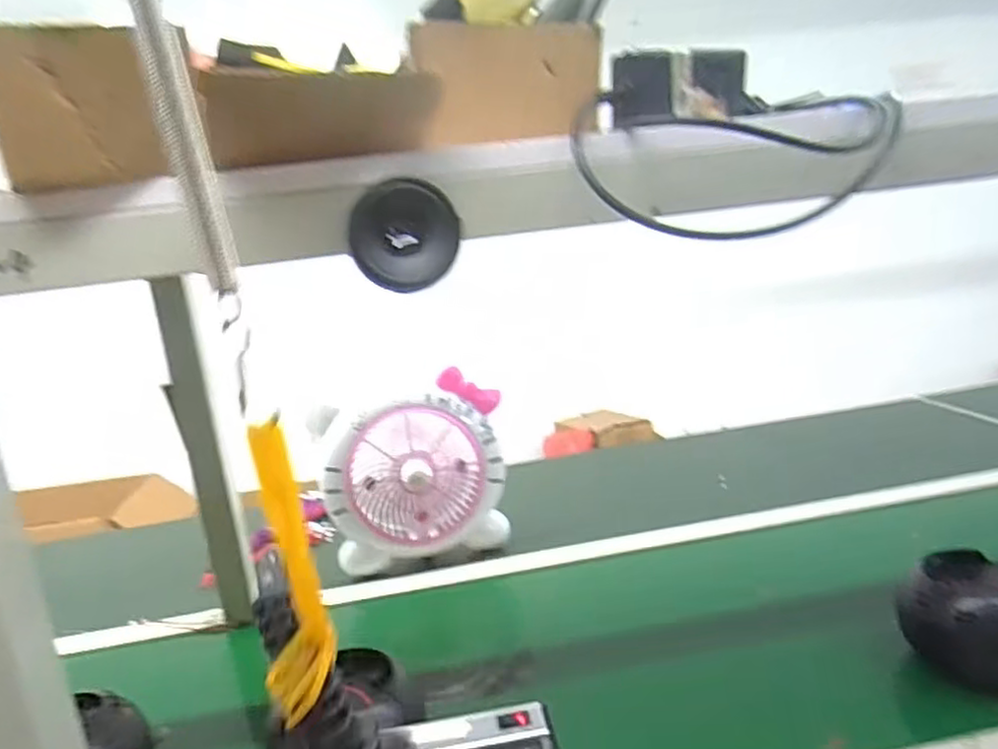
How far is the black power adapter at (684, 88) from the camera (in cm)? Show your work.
Edge pixels: (611, 90), (745, 77)
True size ≈ 9.0 cm
Size in pixels = √((745 - 611)² + (90 - 77)²) = 135 px
Focal length ≈ 680 px
Depth = focal length · true size / size in pixels = 680 · 9.0 / 135 = 45.3 cm
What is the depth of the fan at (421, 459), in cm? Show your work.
Edge pixels: (320, 492), (502, 451)
True size ≈ 26.3 cm
Size in pixels = √((502 - 320)² + (492 - 451)²) = 187 px
Depth = focal length · true size / size in pixels = 680 · 26.3 / 187 = 95.6 cm
